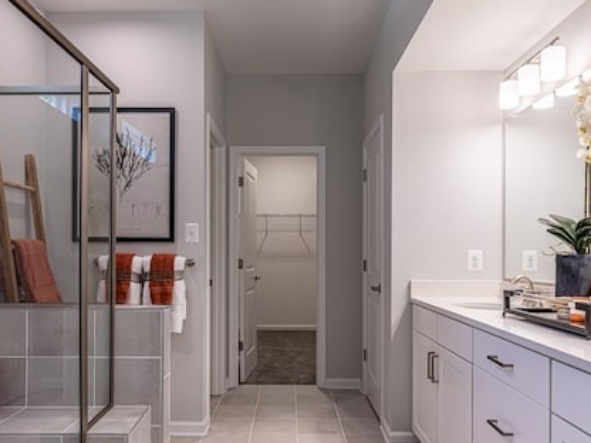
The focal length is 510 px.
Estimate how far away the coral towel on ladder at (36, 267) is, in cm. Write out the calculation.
Edge pixels: (24, 238), (44, 303)
Physical span: about 22.9 cm
Span in pixels = sqrt((44 - 24)^2 + (303 - 238)^2) = 68 px
Distance = focal length * physical span / span in pixels = 510 * 22.9 / 68 = 171.8 cm
